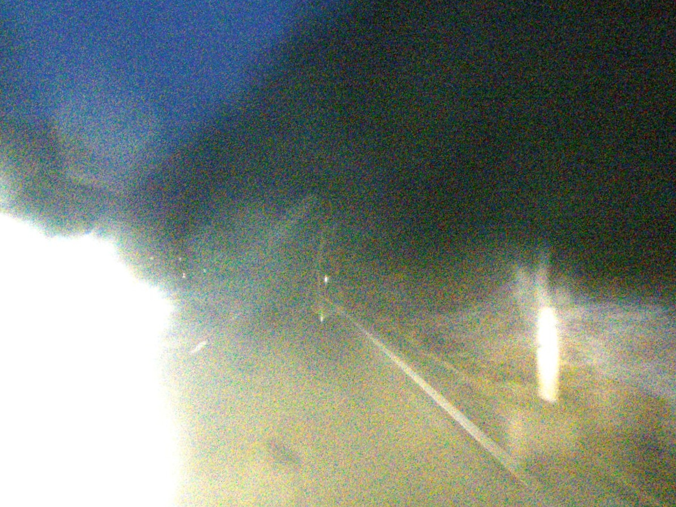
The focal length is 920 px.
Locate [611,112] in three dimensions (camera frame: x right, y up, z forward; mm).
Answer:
(5695, 2799, 19318)

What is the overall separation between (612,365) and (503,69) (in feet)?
62.7

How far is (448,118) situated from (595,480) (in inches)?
970

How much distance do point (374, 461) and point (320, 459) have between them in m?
0.43

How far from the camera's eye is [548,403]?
1007 centimetres

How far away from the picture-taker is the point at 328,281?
191ft

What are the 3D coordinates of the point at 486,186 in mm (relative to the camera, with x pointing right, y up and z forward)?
(5597, 2425, 34834)

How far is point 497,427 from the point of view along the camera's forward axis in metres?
9.13

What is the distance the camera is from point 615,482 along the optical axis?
6289 millimetres

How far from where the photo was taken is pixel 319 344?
1878 cm

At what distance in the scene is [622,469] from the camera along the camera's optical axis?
658 centimetres

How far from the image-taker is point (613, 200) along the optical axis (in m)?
19.8

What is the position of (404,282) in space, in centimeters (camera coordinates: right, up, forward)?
(395, -161, 5443)

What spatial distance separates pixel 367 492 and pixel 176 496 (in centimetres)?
135

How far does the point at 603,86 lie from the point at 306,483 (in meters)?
15.3

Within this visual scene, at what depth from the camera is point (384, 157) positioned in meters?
45.7

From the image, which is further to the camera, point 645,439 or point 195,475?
point 645,439

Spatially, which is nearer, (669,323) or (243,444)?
(243,444)

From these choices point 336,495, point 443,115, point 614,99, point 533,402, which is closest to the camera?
point 336,495

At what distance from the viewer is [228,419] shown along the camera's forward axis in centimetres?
940

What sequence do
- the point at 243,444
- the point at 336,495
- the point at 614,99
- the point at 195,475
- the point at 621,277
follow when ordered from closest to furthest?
the point at 336,495
the point at 195,475
the point at 243,444
the point at 621,277
the point at 614,99

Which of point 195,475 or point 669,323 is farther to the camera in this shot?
point 669,323

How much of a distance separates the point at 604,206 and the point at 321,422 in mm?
11886
